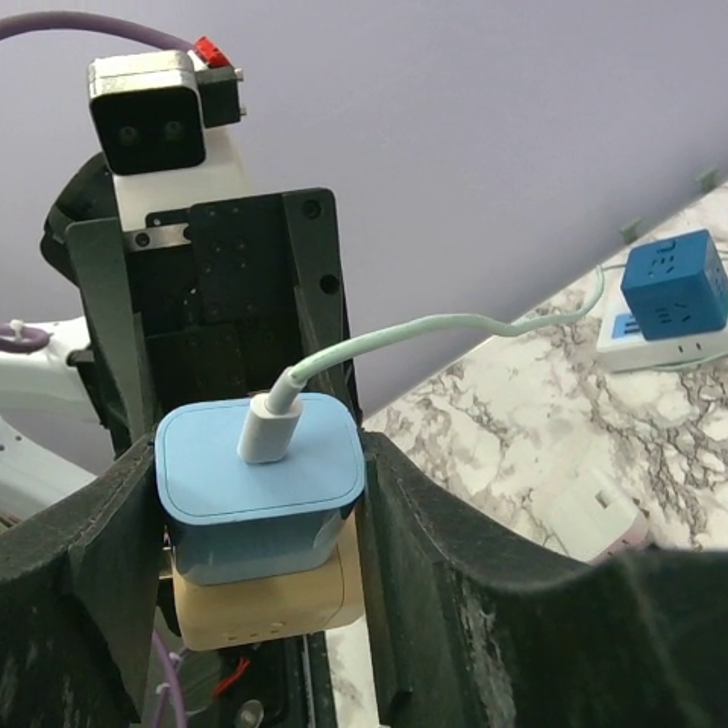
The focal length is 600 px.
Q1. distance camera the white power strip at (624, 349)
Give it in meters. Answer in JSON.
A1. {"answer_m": 0.519}

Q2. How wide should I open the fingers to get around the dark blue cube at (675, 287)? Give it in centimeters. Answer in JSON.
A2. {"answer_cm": 7.7}

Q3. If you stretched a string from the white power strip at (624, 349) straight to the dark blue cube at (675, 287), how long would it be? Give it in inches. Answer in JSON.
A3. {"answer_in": 3.1}

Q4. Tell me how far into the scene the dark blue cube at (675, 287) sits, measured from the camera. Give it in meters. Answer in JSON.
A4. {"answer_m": 0.454}

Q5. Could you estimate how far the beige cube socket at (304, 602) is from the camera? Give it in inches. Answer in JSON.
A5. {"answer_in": 5.9}

